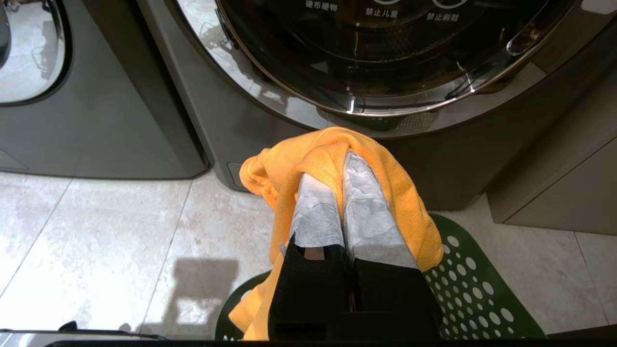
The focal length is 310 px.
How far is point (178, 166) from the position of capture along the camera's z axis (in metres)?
0.79

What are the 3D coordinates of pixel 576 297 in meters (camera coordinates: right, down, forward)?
(0.621, 0.289, 0.720)

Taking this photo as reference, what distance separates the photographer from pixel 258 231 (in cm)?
78.2

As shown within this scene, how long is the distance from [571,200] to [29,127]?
118.8 cm

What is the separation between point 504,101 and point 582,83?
109 mm

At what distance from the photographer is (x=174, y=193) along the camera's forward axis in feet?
2.75

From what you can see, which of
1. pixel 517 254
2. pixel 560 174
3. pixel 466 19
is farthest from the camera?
pixel 517 254

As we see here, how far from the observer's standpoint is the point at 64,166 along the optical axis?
0.80 m

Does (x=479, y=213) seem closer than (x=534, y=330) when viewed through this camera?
No

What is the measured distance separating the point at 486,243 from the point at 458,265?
33.4cm

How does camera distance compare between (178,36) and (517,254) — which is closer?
(178,36)

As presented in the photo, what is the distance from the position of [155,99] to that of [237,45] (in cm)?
27.2

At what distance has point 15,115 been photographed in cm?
63.4

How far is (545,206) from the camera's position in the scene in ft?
2.33

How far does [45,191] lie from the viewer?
83.6cm

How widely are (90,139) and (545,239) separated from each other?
112.4 centimetres

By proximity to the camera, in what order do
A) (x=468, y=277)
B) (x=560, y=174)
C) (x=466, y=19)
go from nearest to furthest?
(x=466, y=19) < (x=468, y=277) < (x=560, y=174)

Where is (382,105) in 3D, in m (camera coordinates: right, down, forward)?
(0.113, -0.106, 0.488)

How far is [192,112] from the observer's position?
60.8cm

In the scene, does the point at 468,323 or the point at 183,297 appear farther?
the point at 183,297

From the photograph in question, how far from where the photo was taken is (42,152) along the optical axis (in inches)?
29.33

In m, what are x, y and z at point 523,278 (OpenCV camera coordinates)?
(0.508, 0.251, 0.738)

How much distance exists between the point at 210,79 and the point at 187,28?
0.298 feet
